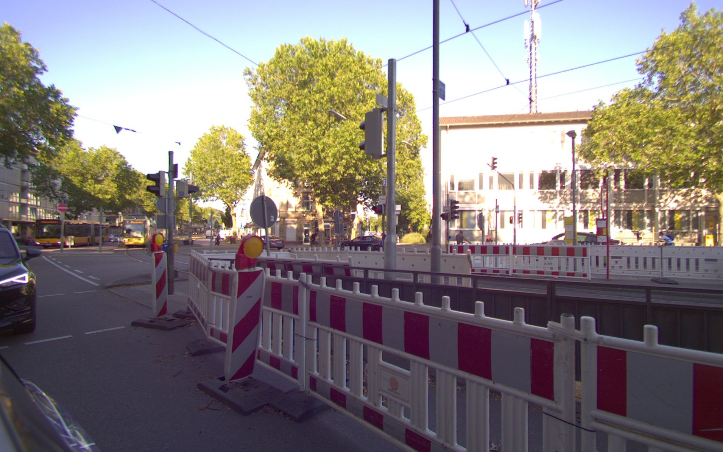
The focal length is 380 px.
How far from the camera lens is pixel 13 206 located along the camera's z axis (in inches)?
2337

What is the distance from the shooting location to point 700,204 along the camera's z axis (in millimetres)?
34237

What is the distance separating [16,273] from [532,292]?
34.1 feet

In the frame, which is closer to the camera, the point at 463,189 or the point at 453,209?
the point at 453,209

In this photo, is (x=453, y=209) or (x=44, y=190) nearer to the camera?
(x=453, y=209)

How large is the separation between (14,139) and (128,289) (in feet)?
113

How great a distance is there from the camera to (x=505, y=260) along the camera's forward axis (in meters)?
13.5

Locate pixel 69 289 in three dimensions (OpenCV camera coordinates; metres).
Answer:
(-7.37, 1.56, 9.41)

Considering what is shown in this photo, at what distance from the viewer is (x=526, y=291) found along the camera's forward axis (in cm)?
981

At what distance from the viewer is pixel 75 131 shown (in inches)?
1463

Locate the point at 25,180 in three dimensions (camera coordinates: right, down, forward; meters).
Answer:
(-56.91, -7.55, 63.10)

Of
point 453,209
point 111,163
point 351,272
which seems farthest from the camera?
point 111,163

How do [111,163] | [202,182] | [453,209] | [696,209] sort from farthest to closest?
[111,163], [202,182], [696,209], [453,209]

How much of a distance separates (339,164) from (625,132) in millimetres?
21886

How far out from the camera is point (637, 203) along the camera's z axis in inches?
1383

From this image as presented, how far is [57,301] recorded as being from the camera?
26.3 feet

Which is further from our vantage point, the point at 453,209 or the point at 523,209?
the point at 523,209

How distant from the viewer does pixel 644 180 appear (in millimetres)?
35183

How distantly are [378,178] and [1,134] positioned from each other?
35.5 metres

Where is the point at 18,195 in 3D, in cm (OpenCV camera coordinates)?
(-5584, -481, 6064)

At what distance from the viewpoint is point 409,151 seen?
50681mm

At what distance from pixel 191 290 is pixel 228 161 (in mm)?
51581

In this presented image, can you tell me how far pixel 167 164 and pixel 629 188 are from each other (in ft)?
130
